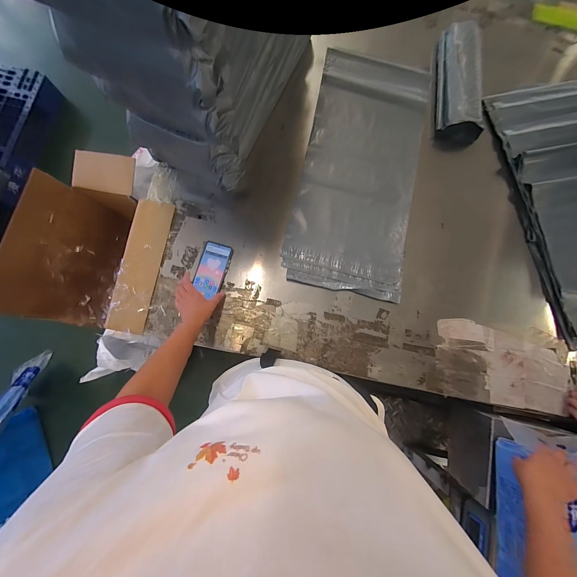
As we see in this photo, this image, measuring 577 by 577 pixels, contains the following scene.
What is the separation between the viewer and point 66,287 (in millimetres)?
834

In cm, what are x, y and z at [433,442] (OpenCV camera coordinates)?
(53.6, 56.8, 96.8)

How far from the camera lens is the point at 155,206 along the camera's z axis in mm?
742

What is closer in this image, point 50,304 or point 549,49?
point 50,304

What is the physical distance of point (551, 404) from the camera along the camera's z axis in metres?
0.73

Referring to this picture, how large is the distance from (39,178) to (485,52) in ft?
4.84

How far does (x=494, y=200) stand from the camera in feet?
2.81

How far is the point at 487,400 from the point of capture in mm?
714

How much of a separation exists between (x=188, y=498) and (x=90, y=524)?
0.06 meters

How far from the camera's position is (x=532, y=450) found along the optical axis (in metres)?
0.54

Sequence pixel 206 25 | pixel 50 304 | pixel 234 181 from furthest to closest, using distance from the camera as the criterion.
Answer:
pixel 50 304, pixel 234 181, pixel 206 25

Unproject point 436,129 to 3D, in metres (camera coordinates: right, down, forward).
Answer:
(0.457, -0.491, 0.811)

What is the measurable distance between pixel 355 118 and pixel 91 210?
0.89 m

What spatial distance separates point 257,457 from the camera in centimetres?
21.4

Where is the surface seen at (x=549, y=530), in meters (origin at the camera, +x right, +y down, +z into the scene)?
(0.394, 0.366, 0.396)

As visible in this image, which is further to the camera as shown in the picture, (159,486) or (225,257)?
(225,257)

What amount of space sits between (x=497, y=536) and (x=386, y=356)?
1.422 ft

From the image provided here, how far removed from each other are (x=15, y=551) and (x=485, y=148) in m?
1.22

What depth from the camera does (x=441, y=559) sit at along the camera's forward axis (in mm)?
194

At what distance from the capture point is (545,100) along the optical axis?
794mm

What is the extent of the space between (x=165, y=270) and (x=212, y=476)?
2.040ft

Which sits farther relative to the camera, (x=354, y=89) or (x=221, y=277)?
(x=354, y=89)

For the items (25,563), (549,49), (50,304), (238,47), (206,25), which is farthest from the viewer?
(549,49)
